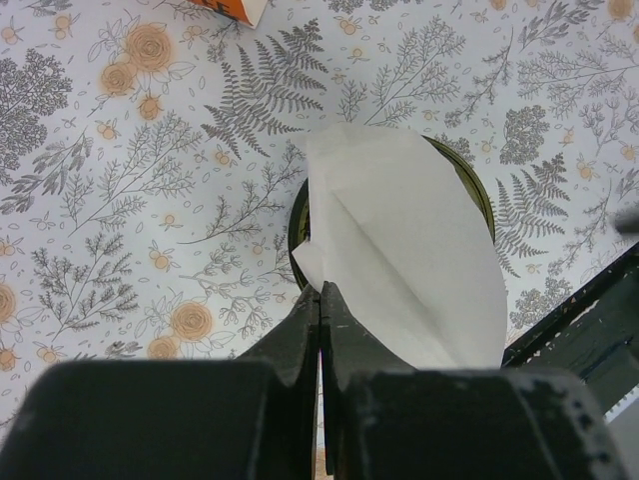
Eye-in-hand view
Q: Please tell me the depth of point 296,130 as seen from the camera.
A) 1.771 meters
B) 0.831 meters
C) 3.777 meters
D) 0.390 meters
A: D) 0.390 meters
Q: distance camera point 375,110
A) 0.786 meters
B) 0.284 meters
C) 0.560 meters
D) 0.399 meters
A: D) 0.399 meters
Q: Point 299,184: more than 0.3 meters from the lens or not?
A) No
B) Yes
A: B) Yes
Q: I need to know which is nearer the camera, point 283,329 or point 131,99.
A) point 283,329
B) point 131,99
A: A) point 283,329
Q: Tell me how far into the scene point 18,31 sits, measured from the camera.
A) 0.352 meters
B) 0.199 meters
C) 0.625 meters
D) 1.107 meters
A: A) 0.352 meters
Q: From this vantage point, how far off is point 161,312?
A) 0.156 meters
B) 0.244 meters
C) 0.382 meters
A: C) 0.382 meters
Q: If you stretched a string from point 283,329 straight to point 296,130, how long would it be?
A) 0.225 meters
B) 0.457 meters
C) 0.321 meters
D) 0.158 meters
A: C) 0.321 meters
